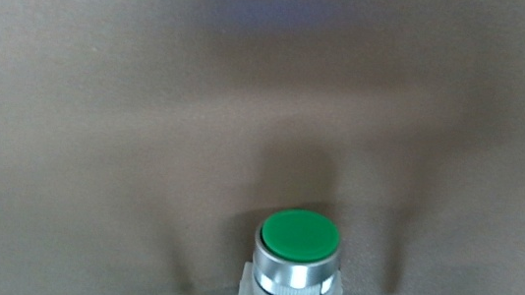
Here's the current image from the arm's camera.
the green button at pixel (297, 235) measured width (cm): 2.4
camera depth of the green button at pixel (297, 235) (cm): 12.0
